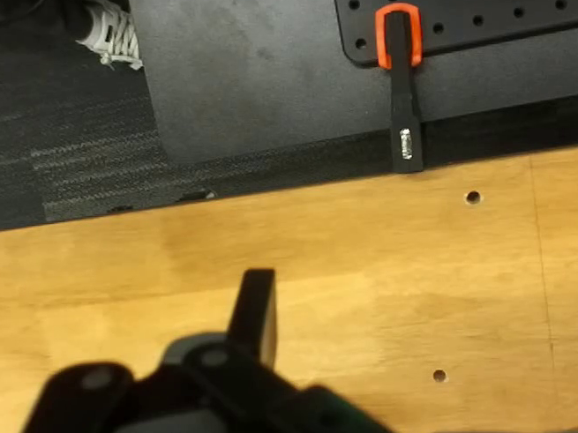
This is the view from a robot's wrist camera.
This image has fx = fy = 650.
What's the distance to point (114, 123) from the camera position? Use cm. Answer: The camera is 141.5 centimeters from point (114, 123).
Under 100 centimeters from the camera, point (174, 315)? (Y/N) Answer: Y.
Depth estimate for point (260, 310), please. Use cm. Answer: It's roughly 13.4 centimeters from the lens.
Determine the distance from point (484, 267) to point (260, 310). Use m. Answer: Roughly 0.341 meters in a straight line.
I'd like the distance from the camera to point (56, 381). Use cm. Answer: Close to 10.8 centimeters.
